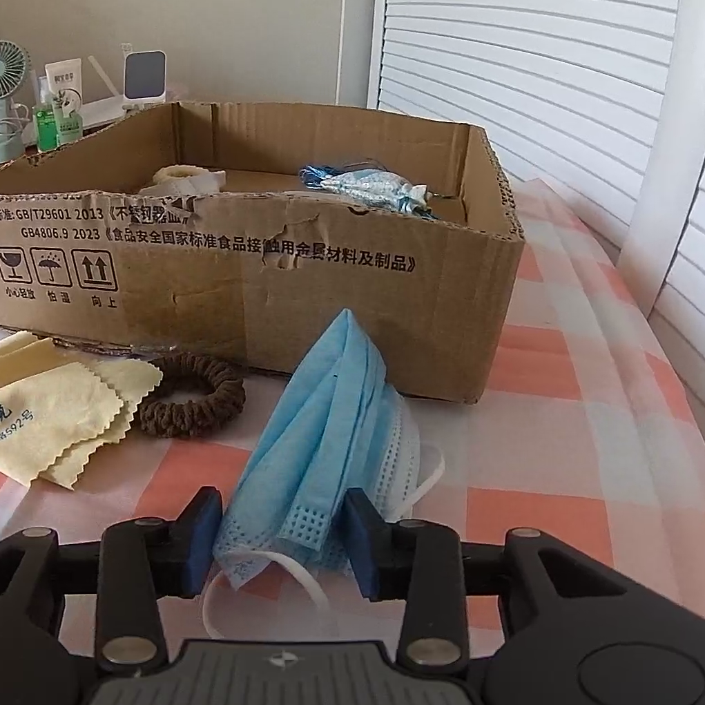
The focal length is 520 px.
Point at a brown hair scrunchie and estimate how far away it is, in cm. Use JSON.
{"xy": [160, 418], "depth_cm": 18.7}
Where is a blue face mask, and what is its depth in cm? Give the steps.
Pixel: (325, 440)
Opposite edges: (263, 433), (378, 493)
Size in pixels = √((378 - 263)² + (493 - 433)²) = 130 px
Actual size ≈ 3.8 cm
Distance from the camera = focal length · actual size / size in pixels = 520 · 3.8 / 130 = 15.2 cm
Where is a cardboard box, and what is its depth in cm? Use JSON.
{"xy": [240, 275], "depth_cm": 18.9}
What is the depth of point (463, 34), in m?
0.548
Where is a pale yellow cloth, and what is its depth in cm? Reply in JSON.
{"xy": [25, 405], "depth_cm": 19.0}
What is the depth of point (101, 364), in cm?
20.0
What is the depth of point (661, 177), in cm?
27.2
